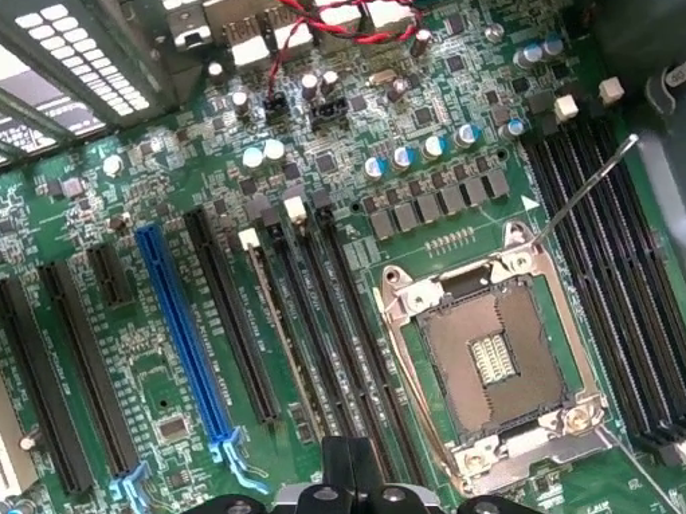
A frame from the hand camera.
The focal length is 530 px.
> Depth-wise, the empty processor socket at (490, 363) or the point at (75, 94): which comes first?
The point at (75, 94), I think.
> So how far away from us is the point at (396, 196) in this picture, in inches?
Depth: 8.8 in.
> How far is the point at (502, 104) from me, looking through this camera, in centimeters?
Roughly 23.0 cm.
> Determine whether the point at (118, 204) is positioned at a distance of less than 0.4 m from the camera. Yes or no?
yes
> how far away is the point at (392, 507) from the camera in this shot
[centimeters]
Around 9.6 cm.
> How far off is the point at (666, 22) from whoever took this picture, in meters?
Roughly 0.200 m.
